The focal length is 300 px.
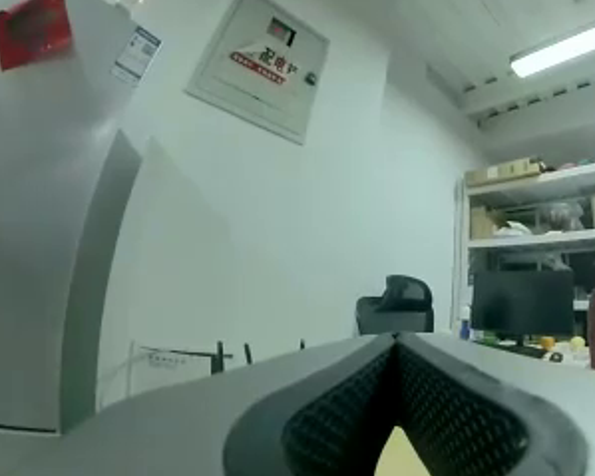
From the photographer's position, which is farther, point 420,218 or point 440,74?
point 440,74

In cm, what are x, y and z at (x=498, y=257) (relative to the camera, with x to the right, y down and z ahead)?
(165.8, 22.9, 217.6)

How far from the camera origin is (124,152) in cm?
103.5

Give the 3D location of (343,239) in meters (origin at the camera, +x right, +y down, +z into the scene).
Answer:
(0.183, 0.010, 1.242)

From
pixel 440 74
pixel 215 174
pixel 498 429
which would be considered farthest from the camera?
pixel 440 74

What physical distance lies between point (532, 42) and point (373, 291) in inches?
83.03

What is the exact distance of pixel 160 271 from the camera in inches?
36.24

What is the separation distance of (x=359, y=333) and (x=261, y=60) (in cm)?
116.5

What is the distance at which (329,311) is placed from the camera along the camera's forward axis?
1197 millimetres

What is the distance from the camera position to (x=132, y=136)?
1042mm

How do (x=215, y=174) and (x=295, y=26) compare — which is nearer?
(x=215, y=174)

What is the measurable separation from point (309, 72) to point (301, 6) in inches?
13.55

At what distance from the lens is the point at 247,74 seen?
1044 millimetres

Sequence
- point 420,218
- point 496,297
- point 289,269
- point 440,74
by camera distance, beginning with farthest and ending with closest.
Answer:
1. point 440,74
2. point 420,218
3. point 496,297
4. point 289,269

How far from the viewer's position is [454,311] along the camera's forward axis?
6.310 ft

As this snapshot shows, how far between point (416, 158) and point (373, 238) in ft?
2.288

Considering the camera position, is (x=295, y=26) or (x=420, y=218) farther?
(x=420, y=218)

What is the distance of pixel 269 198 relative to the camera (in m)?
1.091

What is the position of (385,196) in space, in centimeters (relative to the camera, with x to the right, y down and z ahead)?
(49.0, -23.4, 166.1)

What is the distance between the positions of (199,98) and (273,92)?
0.282 m

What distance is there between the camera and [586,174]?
1262 millimetres

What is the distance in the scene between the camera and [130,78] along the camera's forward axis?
58.9 centimetres

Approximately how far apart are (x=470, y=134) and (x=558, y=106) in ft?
2.907
